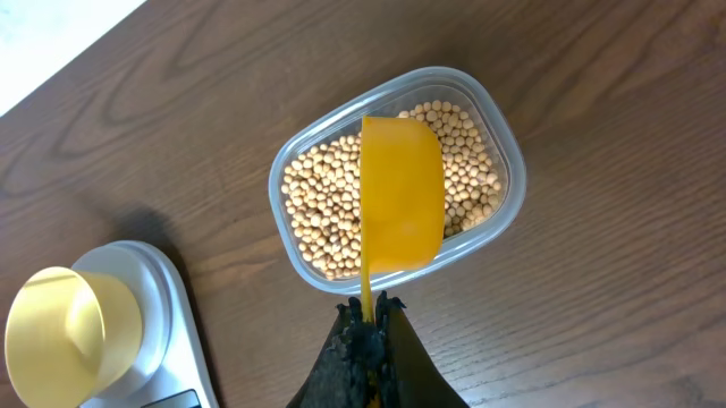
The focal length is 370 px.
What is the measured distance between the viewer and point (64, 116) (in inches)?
17.80

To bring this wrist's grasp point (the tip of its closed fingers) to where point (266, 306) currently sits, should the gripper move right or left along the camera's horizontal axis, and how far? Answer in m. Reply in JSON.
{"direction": "left", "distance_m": 0.084}

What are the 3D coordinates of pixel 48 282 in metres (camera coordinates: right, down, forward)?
(-0.271, 0.070, 0.318)

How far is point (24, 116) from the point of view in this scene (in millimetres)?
478

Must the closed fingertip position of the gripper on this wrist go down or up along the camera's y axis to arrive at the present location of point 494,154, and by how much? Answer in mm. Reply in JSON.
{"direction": "up", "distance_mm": 64}

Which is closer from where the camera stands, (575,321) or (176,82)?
(575,321)

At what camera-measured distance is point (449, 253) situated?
0.216 m

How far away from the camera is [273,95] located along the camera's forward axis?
35.3 centimetres

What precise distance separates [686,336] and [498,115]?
0.608ft

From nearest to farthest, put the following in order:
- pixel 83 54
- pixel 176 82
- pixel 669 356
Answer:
1. pixel 669 356
2. pixel 176 82
3. pixel 83 54

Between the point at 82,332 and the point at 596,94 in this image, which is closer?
the point at 596,94

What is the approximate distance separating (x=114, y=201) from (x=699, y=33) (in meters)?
0.540

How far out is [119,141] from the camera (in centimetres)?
41.5

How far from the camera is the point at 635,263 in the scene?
24.3 centimetres

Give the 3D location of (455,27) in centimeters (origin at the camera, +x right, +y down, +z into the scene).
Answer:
(8.0, -14.5, 30.3)

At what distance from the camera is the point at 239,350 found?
0.335 metres

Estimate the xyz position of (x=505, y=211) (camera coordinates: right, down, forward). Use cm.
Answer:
(8.3, 0.5, 20.9)

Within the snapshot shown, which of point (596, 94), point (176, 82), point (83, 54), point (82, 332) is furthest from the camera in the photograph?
point (83, 54)

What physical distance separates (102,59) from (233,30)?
189mm

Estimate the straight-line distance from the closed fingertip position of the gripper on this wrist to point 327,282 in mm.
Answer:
144

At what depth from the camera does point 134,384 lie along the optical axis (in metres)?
0.328

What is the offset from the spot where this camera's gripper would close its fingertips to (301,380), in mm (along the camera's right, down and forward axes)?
(-49, 117, 218)

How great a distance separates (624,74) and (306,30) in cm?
26.6

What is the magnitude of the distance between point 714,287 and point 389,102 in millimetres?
235

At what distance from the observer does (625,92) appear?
0.845ft

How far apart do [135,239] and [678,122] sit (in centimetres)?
48.6
